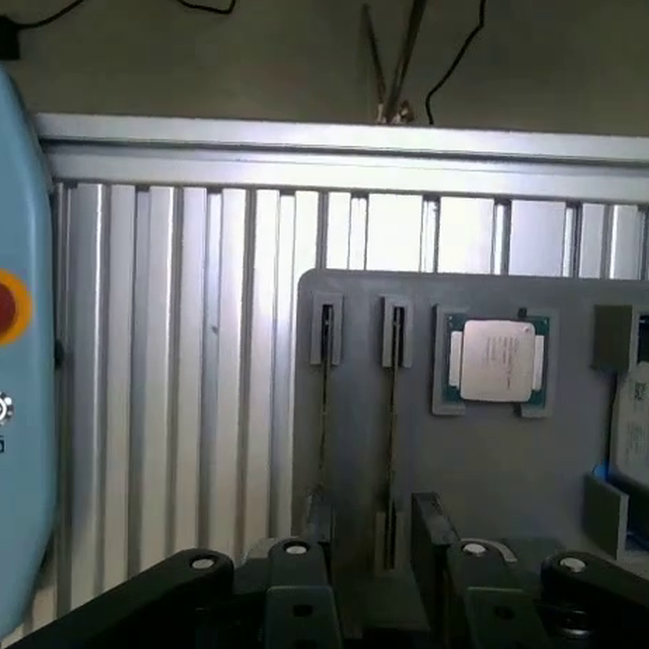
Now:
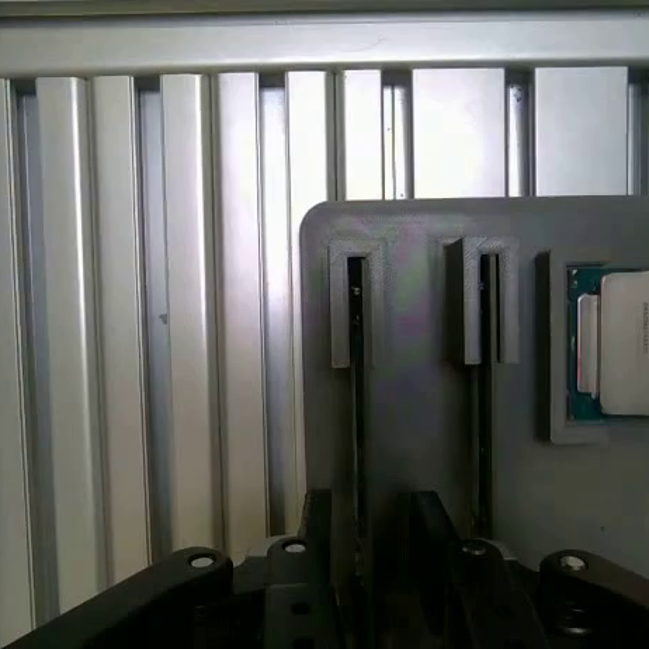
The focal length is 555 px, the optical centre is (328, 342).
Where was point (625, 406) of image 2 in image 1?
[474, 395]
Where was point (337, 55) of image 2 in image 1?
[326, 183]
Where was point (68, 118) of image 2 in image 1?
[166, 210]
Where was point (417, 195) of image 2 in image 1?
[367, 266]
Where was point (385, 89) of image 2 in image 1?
[353, 202]
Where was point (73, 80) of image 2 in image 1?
[171, 189]
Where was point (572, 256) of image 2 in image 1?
[449, 308]
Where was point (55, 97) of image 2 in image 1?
[160, 198]
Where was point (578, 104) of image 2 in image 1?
[464, 219]
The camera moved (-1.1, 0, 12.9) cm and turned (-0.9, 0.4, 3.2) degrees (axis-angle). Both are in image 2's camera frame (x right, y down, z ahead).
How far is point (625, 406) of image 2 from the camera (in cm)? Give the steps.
Match in image 1: (474, 395)
Lens distortion: small
Corrected for the turn = (474, 395) rotated by (0.9, -0.4, -3.2) degrees = (472, 378)
Shift in x = 472 - 625 = -153 px
Pixels from centre = 472 - 328 = 144 px
Depth = (focal length · move right - pixels from centre · move ahead) / shift = (555 · (-1.1) - 144 · 12.9) / (-153) = (-610.5 - 1857.6) / (-153) = -2468.1 / (-153) = 16.1 cm
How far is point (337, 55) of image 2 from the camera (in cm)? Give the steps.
Match in image 1: (326, 183)
Lens distortion: small
Corrected for the turn = (326, 183) rotated by (0.9, -0.4, -3.2) degrees = (313, 174)
Shift in y = 174 - 55 = 119 px
Pixels from centre = 174 - 342 = -168 px
Depth = (focal length · move down - pixels from centre · move ahead) / shift = (555 · 0 - (-168) · 12.9) / 119 = (0 - (-2167.2)) / 119 = 2167.2 / 119 = 18.2 cm
